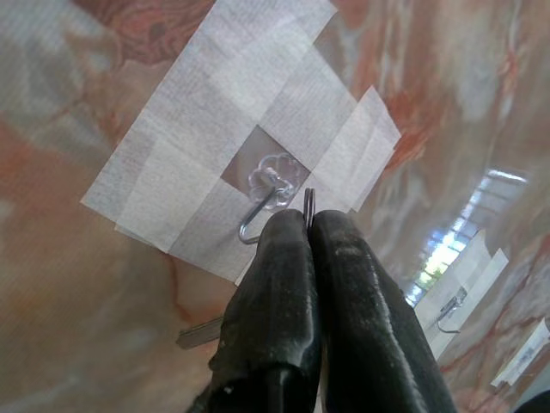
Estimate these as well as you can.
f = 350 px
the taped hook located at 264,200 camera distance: 13.2 centimeters
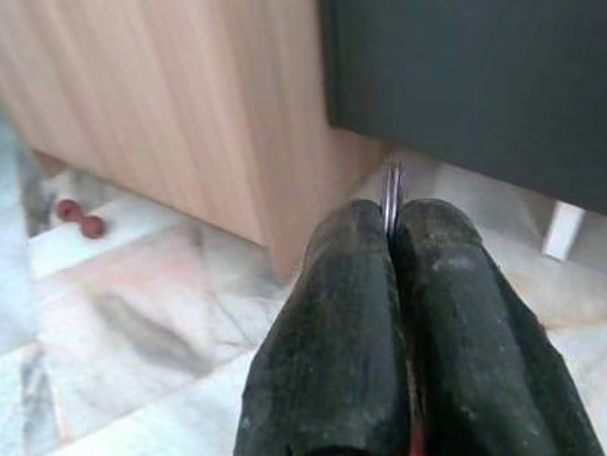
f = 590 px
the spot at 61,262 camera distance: 105.3 centimeters
